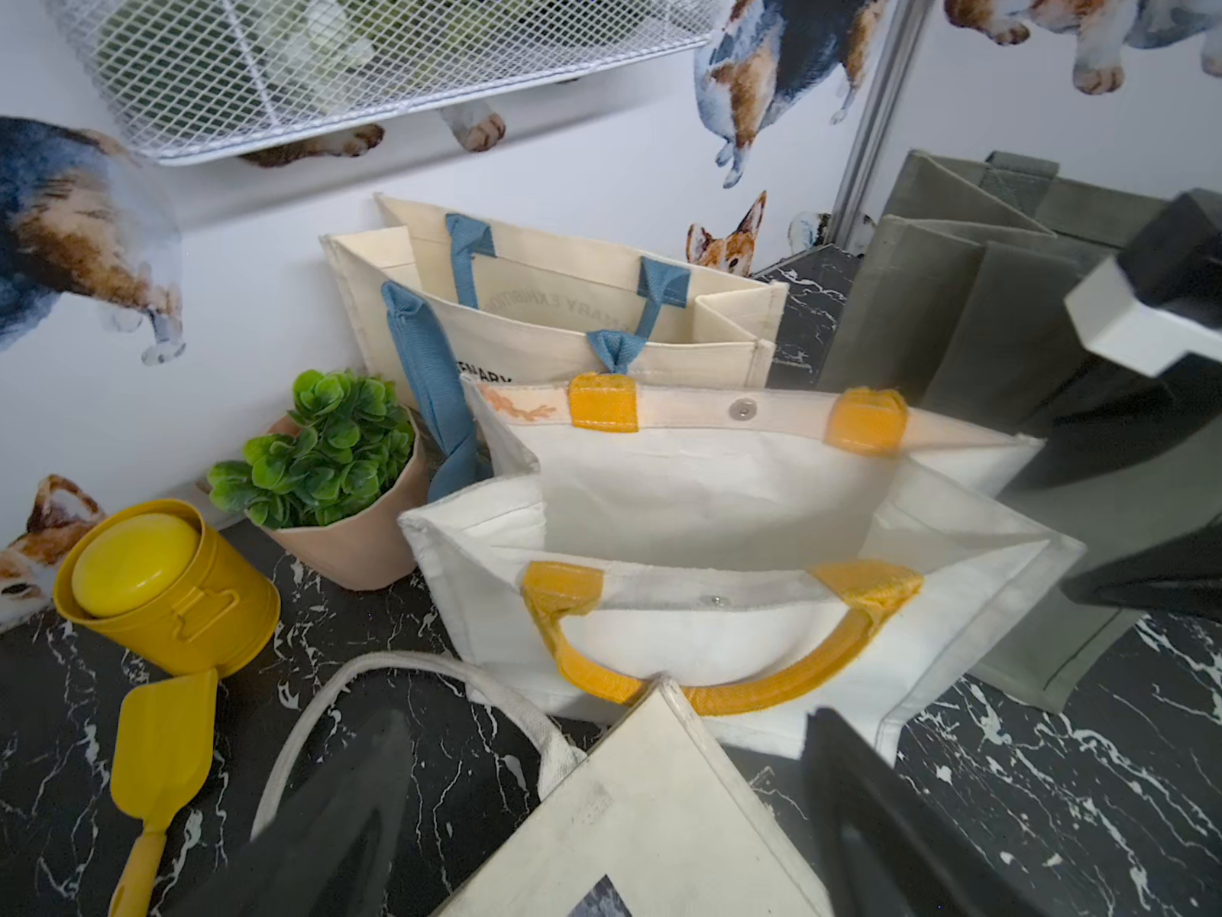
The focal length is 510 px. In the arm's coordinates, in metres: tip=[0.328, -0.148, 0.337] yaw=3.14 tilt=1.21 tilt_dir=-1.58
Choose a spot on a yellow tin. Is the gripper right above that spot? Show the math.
Yellow tin: at (162, 580)
Spot straight below the gripper: (611, 884)
Gap right in the picture ≈ -0.301 m
Gap up in the picture ≈ 0.148 m
Picture right, in the arm's axes = (cos(yaw), sin(yaw)) = (cos(3.14), sin(3.14)) = (-1.000, 0.002)
Picture up, in the arm's axes = (-sin(yaw), cos(yaw)) = (-0.002, -1.000)
Move = gap right × picture right + gap up × picture up = -0.301 × (-1.000, 0.002) + 0.148 × (-0.002, -1.000) = (0.301, -0.149) m
Goal = tip + move = (0.328, -0.148) + (0.301, -0.149) = (0.629, -0.297) m
Distance to move = √(0.301² + (-0.149)²) = 0.336 m
Lined up (within 0.02 m)? 0.336 ≥ 0.02, so no
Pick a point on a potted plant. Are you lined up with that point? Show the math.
Potted plant: at (337, 477)
Spot straight below the gripper: (611, 884)
Gap right in the picture ≈ -0.193 m
Gap up in the picture ≈ 0.207 m
Picture right, in the arm's axes = (cos(yaw), sin(yaw)) = (cos(3.14), sin(3.14)) = (-1.000, 0.002)
Picture up, in the arm's axes = (-sin(yaw), cos(yaw)) = (-0.002, -1.000)
Move = gap right × picture right + gap up × picture up = -0.193 × (-1.000, 0.002) + 0.207 × (-0.002, -1.000) = (0.193, -0.207) m
Goal = tip + move = (0.328, -0.148) + (0.193, -0.207) = (0.521, -0.355) m
Distance to move = √(0.193² + (-0.207)²) = 0.283 m
Lined up (within 0.02 m)? 0.283 ≥ 0.02, so no
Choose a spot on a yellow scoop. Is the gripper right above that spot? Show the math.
Yellow scoop: at (159, 745)
Spot straight below the gripper: (611, 884)
Gap right in the picture ≈ -0.322 m
Gap up in the picture ≈ 0.076 m
Picture right, in the arm's axes = (cos(yaw), sin(yaw)) = (cos(3.14), sin(3.14)) = (-1.000, 0.002)
Picture up, in the arm's axes = (-sin(yaw), cos(yaw)) = (-0.002, -1.000)
Move = gap right × picture right + gap up × picture up = -0.322 × (-1.000, 0.002) + 0.076 × (-0.002, -1.000) = (0.322, -0.077) m
Goal = tip + move = (0.328, -0.148) + (0.322, -0.077) = (0.650, -0.225) m
Distance to move = √(0.322² + (-0.077)²) = 0.331 m
Lined up (within 0.02 m)? 0.331 ≥ 0.02, so no
